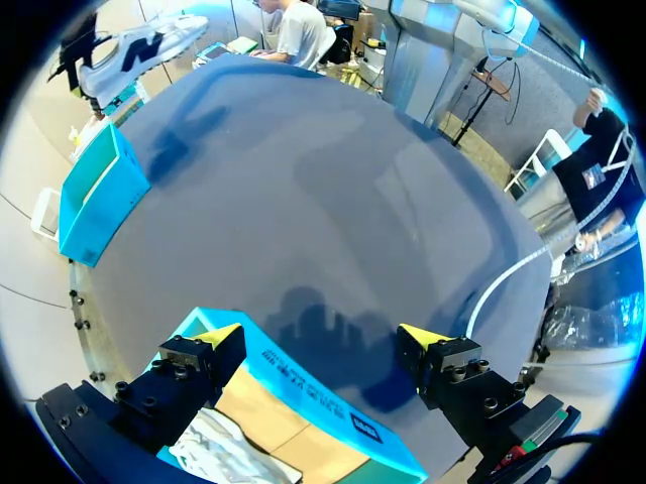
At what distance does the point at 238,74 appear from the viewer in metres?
0.578

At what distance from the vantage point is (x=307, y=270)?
0.352 metres

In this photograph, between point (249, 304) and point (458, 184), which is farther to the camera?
point (458, 184)

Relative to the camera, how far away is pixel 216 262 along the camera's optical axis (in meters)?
0.352

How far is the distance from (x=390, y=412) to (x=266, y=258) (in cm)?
35.3

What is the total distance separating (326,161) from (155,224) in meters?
0.407

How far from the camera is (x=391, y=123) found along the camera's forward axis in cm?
47.7

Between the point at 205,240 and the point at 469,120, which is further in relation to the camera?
the point at 469,120

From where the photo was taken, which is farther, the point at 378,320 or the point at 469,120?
the point at 469,120

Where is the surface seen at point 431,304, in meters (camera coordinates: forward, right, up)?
(0.337, 0.198, -0.103)

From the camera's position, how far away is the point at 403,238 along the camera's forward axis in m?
0.374

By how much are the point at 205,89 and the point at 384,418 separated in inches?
42.68

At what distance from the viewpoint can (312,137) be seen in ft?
1.471

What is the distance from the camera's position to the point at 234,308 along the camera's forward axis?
329 millimetres

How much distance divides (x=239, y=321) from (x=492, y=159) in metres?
2.441

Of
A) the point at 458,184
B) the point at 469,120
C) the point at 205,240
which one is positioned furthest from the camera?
the point at 469,120

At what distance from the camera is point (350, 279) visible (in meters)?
0.349

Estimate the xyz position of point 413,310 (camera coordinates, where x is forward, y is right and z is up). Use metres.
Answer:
(0.334, 0.159, -0.109)

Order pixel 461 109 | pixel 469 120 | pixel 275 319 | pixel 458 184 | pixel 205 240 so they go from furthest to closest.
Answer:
pixel 461 109
pixel 469 120
pixel 458 184
pixel 205 240
pixel 275 319

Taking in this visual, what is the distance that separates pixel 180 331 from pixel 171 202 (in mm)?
341

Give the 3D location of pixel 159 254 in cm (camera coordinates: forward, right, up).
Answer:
(35.3, -33.6, -1.6)

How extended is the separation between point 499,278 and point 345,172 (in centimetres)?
41.3

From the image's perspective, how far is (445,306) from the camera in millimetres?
336
